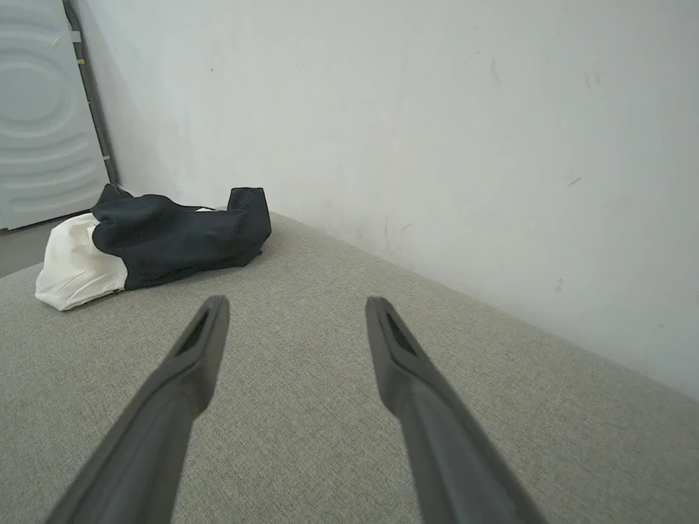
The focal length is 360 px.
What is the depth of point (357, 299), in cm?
38.1
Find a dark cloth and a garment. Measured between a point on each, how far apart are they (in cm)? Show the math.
Dark cloth: at (172, 241), depth ≈ 40.6 cm
Garment: at (82, 275), depth ≈ 37.9 cm
Gap in the image plane ≈ 9.5 cm
Depth gap = 40.6 − 37.9 = 2.7 cm
Distance = √(gap in the image plane² + depth gap²) = √(9.5² + 2.7²) = 9.9 cm
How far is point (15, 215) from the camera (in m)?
1.410
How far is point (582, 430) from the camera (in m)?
0.249
